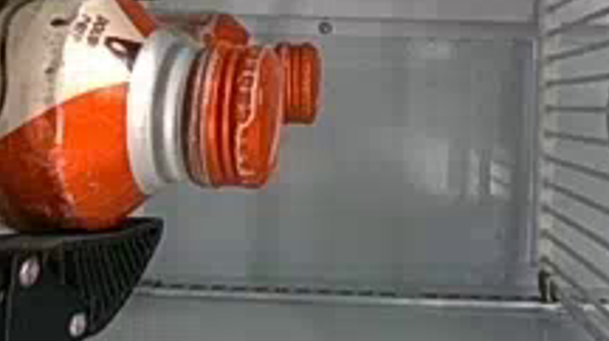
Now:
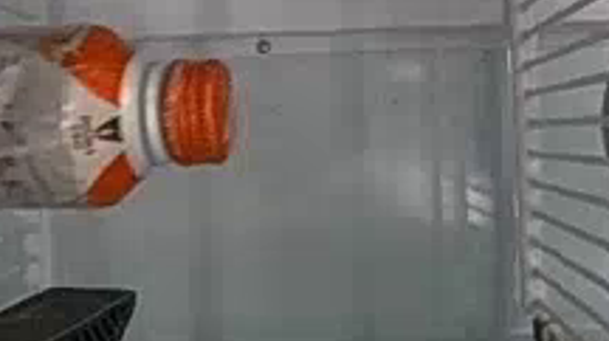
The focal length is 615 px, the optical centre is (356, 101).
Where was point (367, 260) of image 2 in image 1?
[402, 214]
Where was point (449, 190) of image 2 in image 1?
[476, 160]
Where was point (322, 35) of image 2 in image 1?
[377, 21]
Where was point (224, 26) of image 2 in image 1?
[293, 9]
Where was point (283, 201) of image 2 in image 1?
[334, 160]
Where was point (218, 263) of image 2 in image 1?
[277, 208]
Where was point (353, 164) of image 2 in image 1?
[396, 133]
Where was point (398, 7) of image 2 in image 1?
[444, 1]
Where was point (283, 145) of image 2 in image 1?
[337, 113]
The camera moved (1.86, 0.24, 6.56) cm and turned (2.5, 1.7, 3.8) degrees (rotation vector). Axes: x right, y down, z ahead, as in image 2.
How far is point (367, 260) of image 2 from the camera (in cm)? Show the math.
Match in image 1: (402, 214)
Lens distortion: small
Corrected for the turn = (402, 214) rotated by (-2.5, -1.7, -3.8) degrees = (392, 239)
Shift in x = 392 - 367 = 25 px
Pixels from centre = 392 - 356 = 36 px
Depth = (focal length × move right - pixels from centre × move ahead) / shift = (615 × 1.86 - 36 × 6.56) / 25 = (1143.9 - 236.16) / 25 = 907.74 / 25 = 36.3 cm
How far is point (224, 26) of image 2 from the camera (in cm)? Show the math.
Match in image 1: (293, 9)
Lens distortion: small
Corrected for the turn = (293, 9) rotated by (-2.5, -1.7, -3.8) degrees = (270, 41)
Shift in x = 270 - 224 = 46 px
Pixels from centre = 270 - 356 = -86 px
Depth = (focal length × move right - pixels from centre × move ahead) / shift = (615 × 1.86 - (-86) × 6.56) / 46 = (1143.9 - (-564.16)) / 46 = 1708.06 / 46 = 37.1 cm
